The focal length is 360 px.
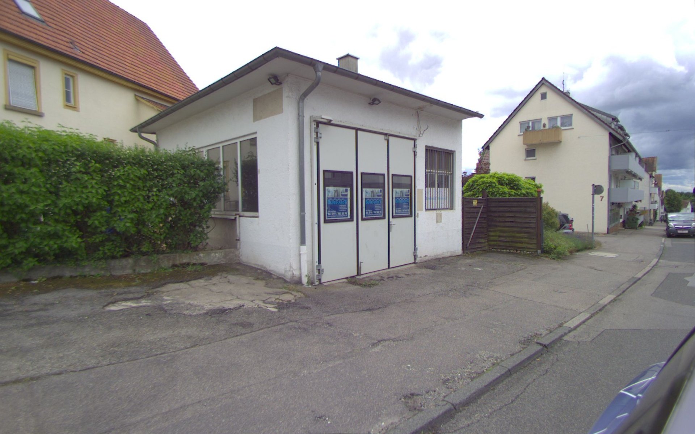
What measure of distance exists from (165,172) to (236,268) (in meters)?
2.44

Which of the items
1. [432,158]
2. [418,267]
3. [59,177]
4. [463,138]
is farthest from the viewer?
[463,138]

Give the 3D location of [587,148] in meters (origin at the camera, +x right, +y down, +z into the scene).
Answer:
(21.53, -5.49, 31.64)

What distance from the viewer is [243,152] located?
842cm

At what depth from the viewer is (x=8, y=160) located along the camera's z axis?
6.13m

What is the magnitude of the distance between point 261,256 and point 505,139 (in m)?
34.7

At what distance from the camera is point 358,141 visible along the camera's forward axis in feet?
26.1

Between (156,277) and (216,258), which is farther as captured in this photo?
(216,258)

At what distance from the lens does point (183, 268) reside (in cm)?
756

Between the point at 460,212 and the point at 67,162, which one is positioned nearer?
the point at 67,162

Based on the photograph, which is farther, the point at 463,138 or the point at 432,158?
the point at 463,138

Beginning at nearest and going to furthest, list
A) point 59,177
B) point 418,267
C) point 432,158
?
point 59,177 → point 418,267 → point 432,158

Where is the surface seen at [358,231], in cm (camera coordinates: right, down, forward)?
(36, 40, 811)

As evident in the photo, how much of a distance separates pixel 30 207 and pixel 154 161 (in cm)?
214

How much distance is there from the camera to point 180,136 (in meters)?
11.0

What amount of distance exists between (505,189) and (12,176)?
531 inches

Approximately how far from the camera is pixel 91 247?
22.8ft

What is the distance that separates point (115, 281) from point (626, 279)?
10.9m

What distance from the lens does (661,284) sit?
26.2 feet

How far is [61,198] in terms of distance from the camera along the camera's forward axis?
6.38 metres

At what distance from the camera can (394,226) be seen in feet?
29.6

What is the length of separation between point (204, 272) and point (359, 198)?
3.58 metres

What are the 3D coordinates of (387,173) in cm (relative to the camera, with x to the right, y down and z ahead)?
(108, -93, 878)
